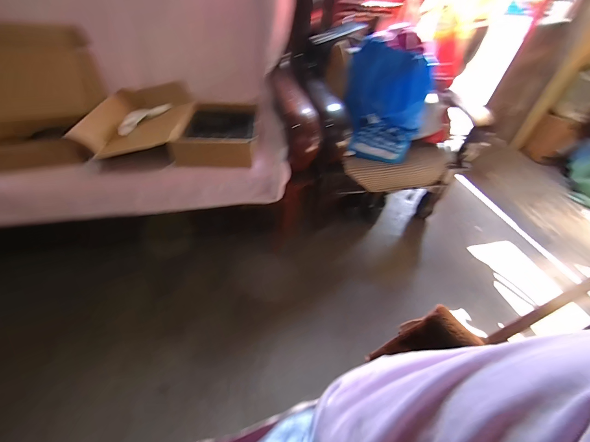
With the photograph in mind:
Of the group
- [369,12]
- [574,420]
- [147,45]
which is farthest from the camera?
[369,12]

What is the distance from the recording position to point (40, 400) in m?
0.78

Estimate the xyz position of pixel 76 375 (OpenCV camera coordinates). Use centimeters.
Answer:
(-65.7, 46.4, 83.0)

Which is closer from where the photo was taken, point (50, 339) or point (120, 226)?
point (50, 339)

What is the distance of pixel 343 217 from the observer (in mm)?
1341

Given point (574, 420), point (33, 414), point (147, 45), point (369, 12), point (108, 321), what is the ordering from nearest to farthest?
point (574, 420) < point (33, 414) < point (108, 321) < point (147, 45) < point (369, 12)

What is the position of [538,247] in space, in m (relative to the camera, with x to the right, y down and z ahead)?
(1.336, 0.146, 1.515)

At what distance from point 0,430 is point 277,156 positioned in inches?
43.20

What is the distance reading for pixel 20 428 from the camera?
0.75 m

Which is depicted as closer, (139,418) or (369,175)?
(139,418)

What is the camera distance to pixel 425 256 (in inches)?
55.80

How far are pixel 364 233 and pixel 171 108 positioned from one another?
104.5 centimetres

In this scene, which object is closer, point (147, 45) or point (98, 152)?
point (98, 152)

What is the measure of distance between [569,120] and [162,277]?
2.78m

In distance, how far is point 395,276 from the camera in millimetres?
1384

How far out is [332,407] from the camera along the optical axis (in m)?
0.22

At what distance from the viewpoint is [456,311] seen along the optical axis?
1160mm

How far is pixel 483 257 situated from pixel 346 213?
29.33 inches

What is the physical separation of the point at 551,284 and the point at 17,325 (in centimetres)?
208.8

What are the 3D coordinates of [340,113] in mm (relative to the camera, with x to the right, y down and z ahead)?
(172, -405, 1035)

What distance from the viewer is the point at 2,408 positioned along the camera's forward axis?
2.458 feet

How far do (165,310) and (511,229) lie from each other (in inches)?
72.86

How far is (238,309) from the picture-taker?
1.11 m
